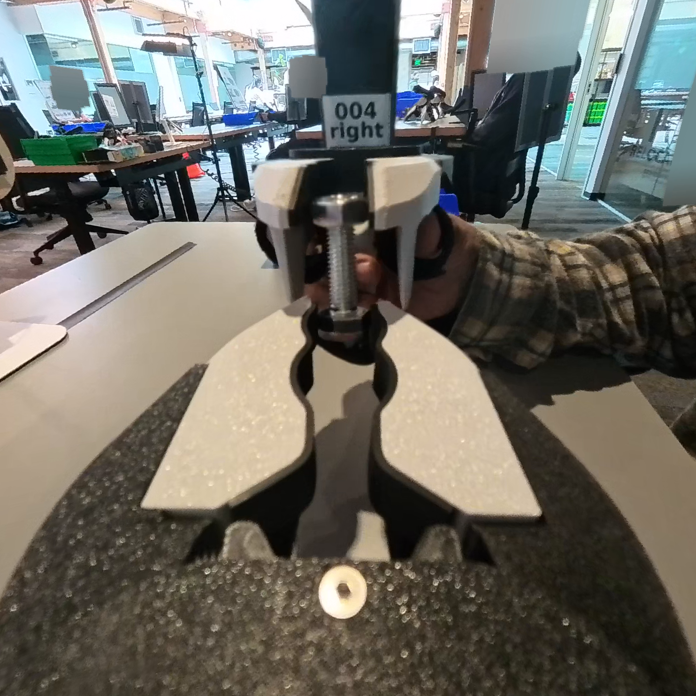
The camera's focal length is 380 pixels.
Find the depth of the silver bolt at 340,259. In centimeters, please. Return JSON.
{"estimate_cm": 11.5}
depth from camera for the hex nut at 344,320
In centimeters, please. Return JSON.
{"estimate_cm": 12.2}
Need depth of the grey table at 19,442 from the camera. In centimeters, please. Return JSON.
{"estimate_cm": 29.2}
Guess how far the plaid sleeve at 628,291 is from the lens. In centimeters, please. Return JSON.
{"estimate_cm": 31.8}
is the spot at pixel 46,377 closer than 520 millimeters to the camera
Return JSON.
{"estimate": true}
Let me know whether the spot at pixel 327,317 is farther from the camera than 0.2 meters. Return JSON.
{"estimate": false}
